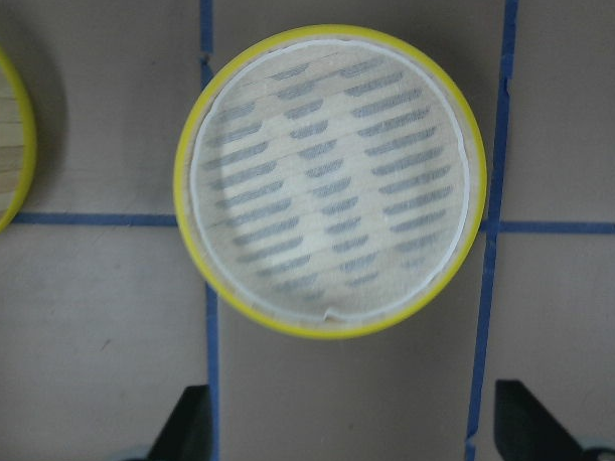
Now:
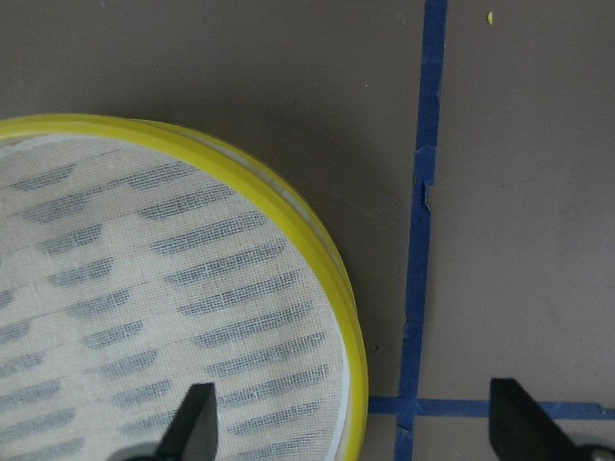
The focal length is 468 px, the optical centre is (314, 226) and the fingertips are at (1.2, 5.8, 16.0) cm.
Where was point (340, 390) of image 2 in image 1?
[461, 201]
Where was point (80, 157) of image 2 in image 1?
[313, 58]
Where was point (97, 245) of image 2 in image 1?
[320, 111]
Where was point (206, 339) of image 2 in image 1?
[381, 170]
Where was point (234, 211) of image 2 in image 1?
[401, 89]
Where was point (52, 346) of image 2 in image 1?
[289, 176]
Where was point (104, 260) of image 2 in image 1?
[324, 121]
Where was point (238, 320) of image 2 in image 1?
[400, 157]
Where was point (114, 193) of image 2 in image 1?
[332, 79]
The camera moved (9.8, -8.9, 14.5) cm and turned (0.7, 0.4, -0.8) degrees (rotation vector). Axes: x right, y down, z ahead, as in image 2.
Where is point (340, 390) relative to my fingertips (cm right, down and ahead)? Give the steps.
Same point in image 1: (461, 201)
Lens distortion: small
Corrected for the turn = (461, 201) rotated by (-0.7, -0.4, 0.8) degrees = (458, 209)
Disparity in y = 209 - 390 = -181 px
Pixels from centre = 209 - 226 = -17 px
Depth = (focal length × move down - pixels from centre × move ahead) / disparity = (468 × (-8.9) - (-17) × 14.5) / (-181) = (-4165.2 - (-246.5)) / (-181) = -3918.7 / (-181) = 21.7 cm
Right of the camera = (x - centre x) × depth / focal length = (340 - 314) × 21.7 / 468 = 1.2 cm
Down from the camera = (y - centre y) × depth / focal length = (390 - 226) × 21.7 / 468 = 7.6 cm
Offset = (right, down, depth) - fingertips = (1.2, 7.6, 21.7) - (1.2, 5.8, 16.0) = (0.0, 1.8, 5.7) cm
Between the fingers? no
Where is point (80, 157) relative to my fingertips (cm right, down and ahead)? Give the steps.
Same point in image 1: (313, 58)
Lens distortion: small
Corrected for the turn = (313, 58) rotated by (-0.7, -0.4, 0.8) degrees = (312, 64)
Disparity in x = 312 - 80 = 232 px
Pixels from centre = 312 - 314 = -2 px
Depth = (focal length × move right - pixels from centre × move ahead) / disparity = (468 × 9.8 - (-2) × 14.5) / 232 = (4586.4 - (-29)) / 232 = 4615.4 / 232 = 19.9 cm
Right of the camera = (x - centre x) × depth / focal length = (80 - 314) × 19.9 / 468 = -9.9 cm
Down from the camera = (y - centre y) × depth / focal length = (157 - 226) × 19.9 / 468 = -2.9 cm
Offset = (right, down, depth) - fingertips = (-9.9, -2.9, 19.9) - (1.2, 5.8, 16.0) = (-11.1, -8.7, 3.9) cm
Between the fingers? no
